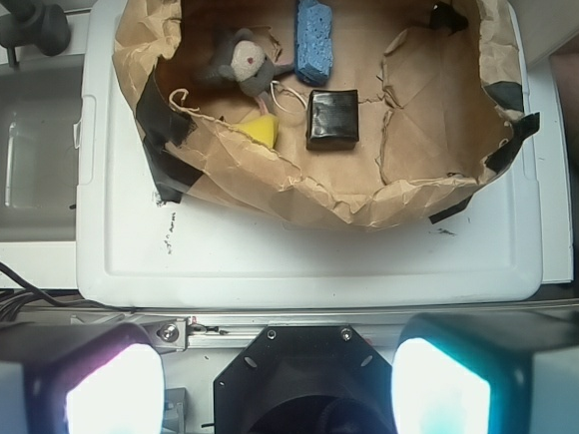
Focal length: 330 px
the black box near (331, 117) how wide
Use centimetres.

4.1 cm

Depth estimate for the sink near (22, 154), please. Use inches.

14.5 in

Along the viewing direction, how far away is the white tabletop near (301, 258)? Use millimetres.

285 mm

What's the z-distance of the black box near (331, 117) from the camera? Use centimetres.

27.1 cm

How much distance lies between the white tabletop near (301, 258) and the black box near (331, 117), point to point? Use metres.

0.122 m

